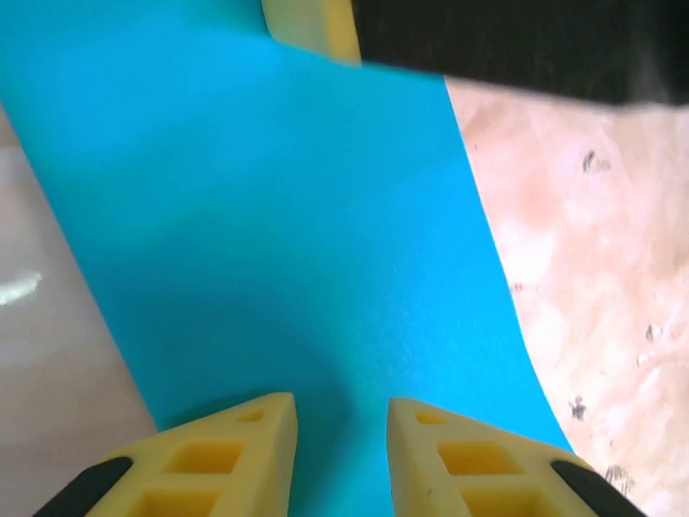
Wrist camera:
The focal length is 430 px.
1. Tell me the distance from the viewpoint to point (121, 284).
7.8 centimeters
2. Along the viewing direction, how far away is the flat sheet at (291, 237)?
9.2 centimeters
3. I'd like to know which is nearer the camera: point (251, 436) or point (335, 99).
point (251, 436)
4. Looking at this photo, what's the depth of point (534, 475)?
6.0 centimeters
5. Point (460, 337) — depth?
11.6 centimeters
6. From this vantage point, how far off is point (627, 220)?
14.6 centimeters
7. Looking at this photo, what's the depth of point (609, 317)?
14.5 centimeters
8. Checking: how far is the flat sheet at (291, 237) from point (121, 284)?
3.5 centimeters
